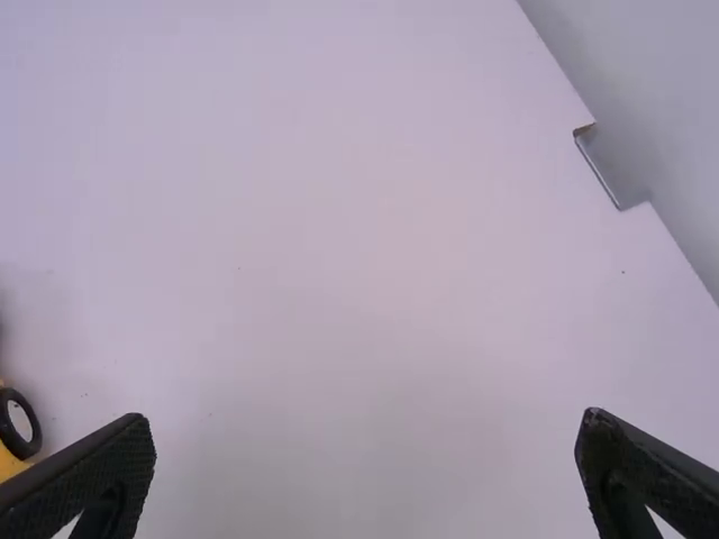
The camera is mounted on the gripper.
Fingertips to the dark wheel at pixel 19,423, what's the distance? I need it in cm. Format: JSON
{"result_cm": 13.4}
